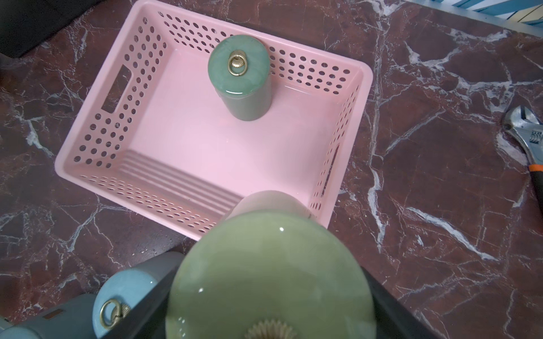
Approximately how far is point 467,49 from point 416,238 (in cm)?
30.3

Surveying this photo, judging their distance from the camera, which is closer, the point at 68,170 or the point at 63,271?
the point at 68,170

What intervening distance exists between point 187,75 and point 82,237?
0.305 meters

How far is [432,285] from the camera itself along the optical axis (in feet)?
0.872

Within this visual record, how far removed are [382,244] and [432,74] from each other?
0.269m

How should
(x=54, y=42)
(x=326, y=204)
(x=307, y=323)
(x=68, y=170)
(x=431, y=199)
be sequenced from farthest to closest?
1. (x=54, y=42)
2. (x=431, y=199)
3. (x=68, y=170)
4. (x=326, y=204)
5. (x=307, y=323)

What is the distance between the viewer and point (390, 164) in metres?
0.295

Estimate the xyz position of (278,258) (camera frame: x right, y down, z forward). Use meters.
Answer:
(0.004, 0.030, 0.067)

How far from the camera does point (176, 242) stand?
29.9 centimetres

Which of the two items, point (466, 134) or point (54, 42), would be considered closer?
point (466, 134)

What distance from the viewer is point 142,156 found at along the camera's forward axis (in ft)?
1.056

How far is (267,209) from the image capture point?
75mm

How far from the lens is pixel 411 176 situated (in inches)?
11.40

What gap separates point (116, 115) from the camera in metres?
0.287

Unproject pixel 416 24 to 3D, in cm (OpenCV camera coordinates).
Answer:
(25.8, -22.8, 32.7)

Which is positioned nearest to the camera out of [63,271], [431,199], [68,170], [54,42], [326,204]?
[326,204]

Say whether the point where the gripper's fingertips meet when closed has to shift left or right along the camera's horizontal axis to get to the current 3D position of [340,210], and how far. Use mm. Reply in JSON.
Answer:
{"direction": "right", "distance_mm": 111}

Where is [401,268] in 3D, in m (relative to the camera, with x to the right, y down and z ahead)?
(0.193, 0.135, 0.272)

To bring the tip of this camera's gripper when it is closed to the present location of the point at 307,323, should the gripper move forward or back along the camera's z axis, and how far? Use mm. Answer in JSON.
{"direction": "back", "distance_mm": 31}

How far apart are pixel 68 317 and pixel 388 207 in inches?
17.99

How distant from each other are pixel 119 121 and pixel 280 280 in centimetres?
34.1

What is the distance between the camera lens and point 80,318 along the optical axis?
255mm

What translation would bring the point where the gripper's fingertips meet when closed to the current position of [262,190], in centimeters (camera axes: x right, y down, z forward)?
(-0.7, -1.6, 20.4)

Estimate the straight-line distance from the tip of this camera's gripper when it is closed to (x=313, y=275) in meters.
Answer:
0.036

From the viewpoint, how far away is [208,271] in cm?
6.9

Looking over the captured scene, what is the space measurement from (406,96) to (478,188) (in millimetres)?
163

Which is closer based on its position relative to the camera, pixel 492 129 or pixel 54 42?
pixel 492 129
